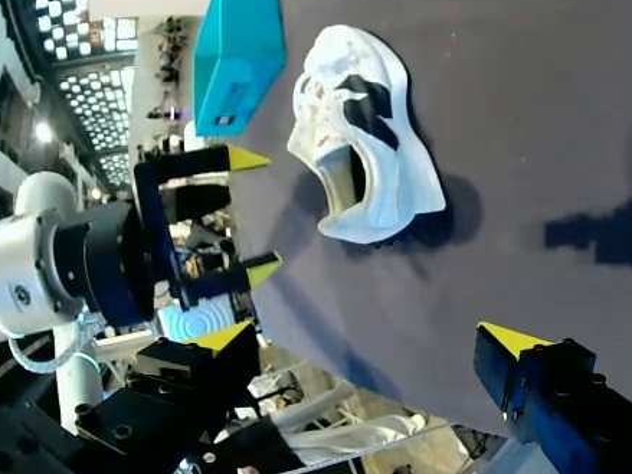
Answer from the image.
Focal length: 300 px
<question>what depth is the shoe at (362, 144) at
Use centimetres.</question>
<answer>26.3</answer>
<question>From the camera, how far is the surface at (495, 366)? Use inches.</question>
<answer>3.2</answer>
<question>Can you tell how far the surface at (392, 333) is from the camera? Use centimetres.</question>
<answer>41.0</answer>
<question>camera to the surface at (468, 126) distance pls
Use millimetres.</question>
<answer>246</answer>
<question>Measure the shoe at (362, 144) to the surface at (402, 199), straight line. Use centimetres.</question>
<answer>6.5</answer>
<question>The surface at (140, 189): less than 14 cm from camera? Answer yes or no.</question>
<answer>no</answer>
